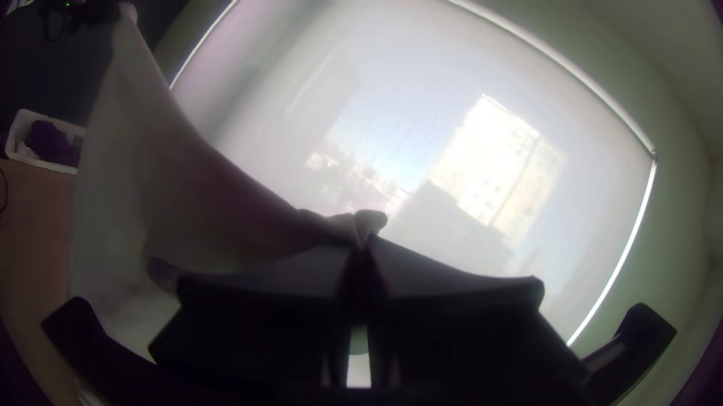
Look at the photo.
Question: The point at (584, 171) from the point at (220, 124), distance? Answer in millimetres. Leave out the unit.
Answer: 1202

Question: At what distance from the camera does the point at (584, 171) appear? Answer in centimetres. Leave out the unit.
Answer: 54.8

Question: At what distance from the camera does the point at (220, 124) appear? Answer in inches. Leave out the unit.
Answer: 32.2

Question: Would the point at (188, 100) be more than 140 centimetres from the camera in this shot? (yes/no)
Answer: no

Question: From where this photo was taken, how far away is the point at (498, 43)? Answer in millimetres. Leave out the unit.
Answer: 658

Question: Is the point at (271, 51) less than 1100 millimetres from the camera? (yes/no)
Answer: yes

